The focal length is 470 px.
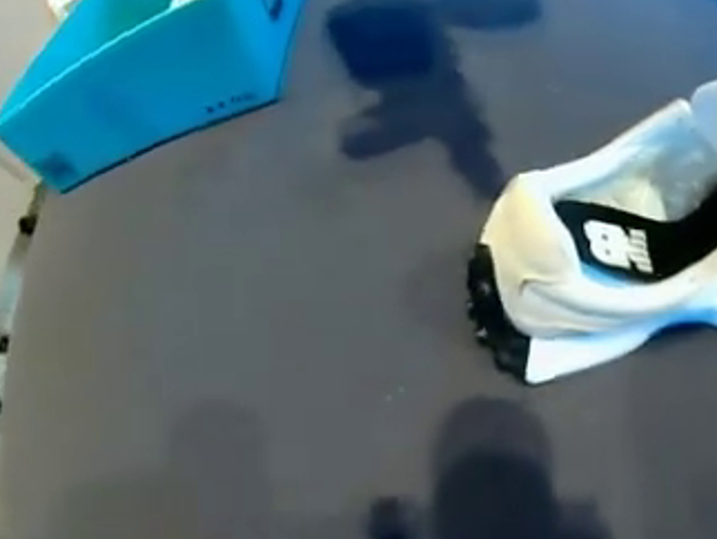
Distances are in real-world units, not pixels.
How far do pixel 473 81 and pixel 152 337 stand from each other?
33.6cm

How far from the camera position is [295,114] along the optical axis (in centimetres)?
42.1

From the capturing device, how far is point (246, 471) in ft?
0.921

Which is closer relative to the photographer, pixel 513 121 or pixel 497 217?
pixel 497 217

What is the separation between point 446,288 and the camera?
0.299 meters

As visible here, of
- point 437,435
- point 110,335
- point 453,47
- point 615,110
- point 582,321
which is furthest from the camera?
point 453,47

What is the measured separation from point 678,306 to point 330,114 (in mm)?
322

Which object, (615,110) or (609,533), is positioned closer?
(609,533)

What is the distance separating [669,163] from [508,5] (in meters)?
0.321

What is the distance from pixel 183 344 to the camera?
33.9cm

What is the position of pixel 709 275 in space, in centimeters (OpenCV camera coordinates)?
(15.9, -0.6, 17.5)

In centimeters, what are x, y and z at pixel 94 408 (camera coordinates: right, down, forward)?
(-22.9, 9.7, 34.2)

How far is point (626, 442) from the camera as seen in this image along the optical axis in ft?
0.737

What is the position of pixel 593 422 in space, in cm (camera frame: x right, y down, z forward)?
(13.4, 8.5, 23.6)

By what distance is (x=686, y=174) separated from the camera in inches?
8.76

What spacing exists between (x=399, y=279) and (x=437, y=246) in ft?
0.113

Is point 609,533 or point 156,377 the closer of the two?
point 609,533

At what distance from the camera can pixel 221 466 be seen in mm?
287

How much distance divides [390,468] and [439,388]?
0.056 m

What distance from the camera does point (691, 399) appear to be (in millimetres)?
223

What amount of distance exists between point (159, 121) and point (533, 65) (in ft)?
1.171

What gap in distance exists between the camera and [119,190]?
45.7cm

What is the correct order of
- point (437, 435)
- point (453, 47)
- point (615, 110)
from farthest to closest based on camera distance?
point (453, 47) → point (615, 110) → point (437, 435)
